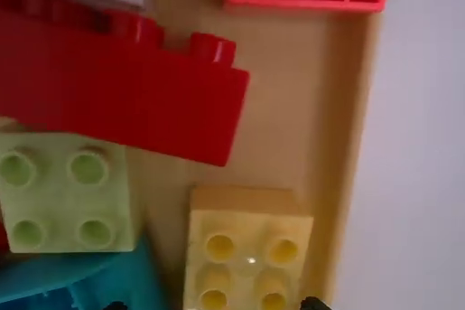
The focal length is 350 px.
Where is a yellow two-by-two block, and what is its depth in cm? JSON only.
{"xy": [247, 258], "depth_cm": 9.5}
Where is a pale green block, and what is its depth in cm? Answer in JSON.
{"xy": [61, 190], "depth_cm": 8.5}
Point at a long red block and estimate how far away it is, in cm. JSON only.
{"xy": [97, 71], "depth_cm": 6.5}
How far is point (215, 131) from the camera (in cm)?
7.0
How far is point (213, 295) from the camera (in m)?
0.100
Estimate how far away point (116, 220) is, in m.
0.088
